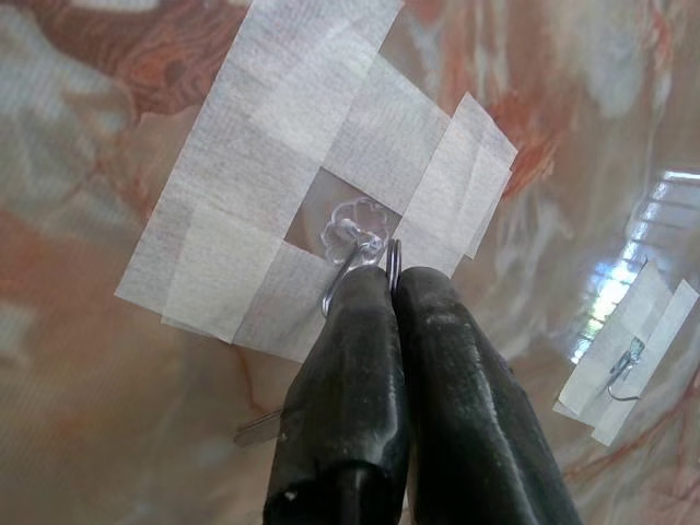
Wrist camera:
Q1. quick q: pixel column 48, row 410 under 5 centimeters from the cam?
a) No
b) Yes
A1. a) No

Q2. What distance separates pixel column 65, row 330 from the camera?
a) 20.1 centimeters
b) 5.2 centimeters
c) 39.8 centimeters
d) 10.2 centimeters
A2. d) 10.2 centimeters

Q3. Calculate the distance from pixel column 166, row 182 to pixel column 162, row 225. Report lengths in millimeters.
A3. 10 millimeters

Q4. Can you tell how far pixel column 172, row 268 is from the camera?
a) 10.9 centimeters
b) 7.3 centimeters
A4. a) 10.9 centimeters

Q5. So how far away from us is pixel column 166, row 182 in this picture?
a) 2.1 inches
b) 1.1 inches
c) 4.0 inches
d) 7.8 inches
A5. c) 4.0 inches

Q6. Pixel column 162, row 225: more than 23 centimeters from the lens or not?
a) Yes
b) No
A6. b) No

